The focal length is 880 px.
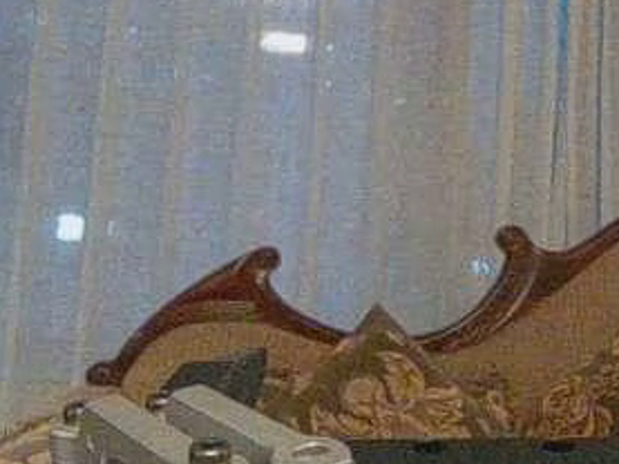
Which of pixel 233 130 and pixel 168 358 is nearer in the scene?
pixel 168 358

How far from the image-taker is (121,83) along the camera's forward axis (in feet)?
8.426

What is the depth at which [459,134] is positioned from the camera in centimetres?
263.4

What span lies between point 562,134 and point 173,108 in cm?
117.4

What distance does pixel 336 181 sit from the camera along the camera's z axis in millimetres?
2632

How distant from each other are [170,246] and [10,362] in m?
0.525

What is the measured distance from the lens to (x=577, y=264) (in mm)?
2025

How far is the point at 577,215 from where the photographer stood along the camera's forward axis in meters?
2.669

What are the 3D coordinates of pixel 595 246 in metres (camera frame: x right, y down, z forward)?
(0.673, 0.035, 2.017)

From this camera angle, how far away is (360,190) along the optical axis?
2638mm

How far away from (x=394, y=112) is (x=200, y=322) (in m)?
0.997

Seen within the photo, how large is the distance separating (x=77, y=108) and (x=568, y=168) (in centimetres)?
146.2

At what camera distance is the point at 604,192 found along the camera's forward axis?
268.3cm

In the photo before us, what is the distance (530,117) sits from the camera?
263.3cm

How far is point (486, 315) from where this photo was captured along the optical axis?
2.023 m

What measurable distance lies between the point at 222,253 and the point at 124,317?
0.322 metres

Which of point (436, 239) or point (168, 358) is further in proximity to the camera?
point (436, 239)

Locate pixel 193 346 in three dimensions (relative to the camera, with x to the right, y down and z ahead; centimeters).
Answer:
(-23.6, 23.6, 191.2)

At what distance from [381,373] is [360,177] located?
1063mm

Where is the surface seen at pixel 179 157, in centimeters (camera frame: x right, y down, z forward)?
(-36.5, -22.0, 259.5)
